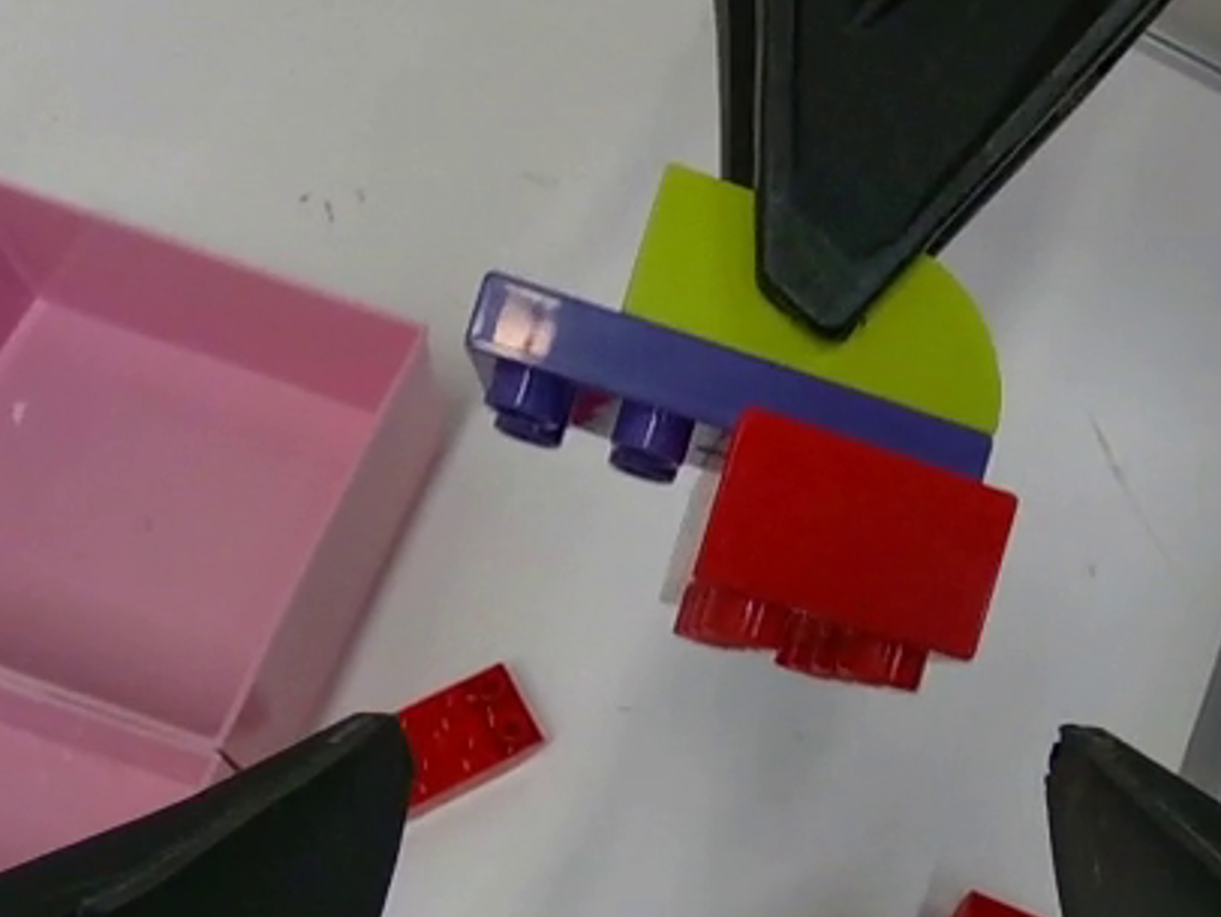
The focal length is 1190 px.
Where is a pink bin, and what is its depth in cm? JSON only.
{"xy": [115, 467], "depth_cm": 41.8}
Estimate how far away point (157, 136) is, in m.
0.47
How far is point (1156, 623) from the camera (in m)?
0.47
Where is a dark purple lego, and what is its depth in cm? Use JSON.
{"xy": [542, 347], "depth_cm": 13.7}
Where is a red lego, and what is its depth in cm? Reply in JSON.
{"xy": [470, 732], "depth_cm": 39.2}
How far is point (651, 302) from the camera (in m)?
0.14
